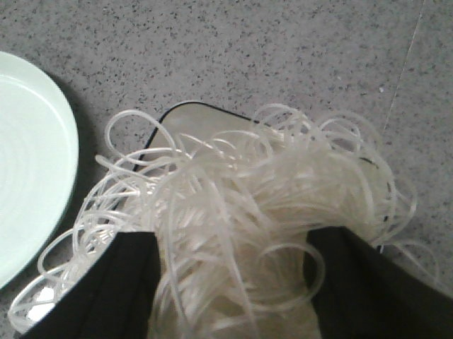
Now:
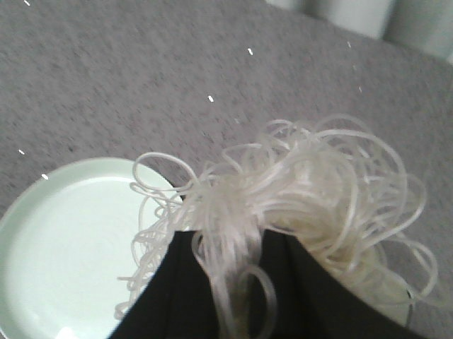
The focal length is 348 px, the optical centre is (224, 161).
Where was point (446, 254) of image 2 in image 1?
[437, 131]
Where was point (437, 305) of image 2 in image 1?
[424, 198]
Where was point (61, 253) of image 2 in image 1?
out of view
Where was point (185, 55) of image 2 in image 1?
out of view
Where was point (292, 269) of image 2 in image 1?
on the gripper
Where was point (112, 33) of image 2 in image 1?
out of view
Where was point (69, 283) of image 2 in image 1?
out of view
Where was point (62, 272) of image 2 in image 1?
out of view
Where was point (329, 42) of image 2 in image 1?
out of view
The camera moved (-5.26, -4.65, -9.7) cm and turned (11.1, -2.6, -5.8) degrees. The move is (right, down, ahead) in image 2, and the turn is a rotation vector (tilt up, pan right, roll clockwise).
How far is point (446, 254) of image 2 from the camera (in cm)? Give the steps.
In image 1: (437, 131)
Lens distortion: small
Without the rotation = (437, 131) rotated by (-11.1, 2.6, 5.8) degrees = (460, 222)
Disparity in y = 222 - 254 = -32 px
Pixels from centre = 222 - 161 = 61 px
Depth = (focal length * move down - pixels from centre * move ahead) / disparity = (348 * (-4.65) - 61 * (-9.7)) / (-32) = (-1618.2 - (-591.7)) / (-32) = -1026.5 / (-32) = 32.1 cm
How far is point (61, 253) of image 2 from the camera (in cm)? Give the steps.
In image 1: out of view, so can't triangulate
Depth ~ 32.4 cm
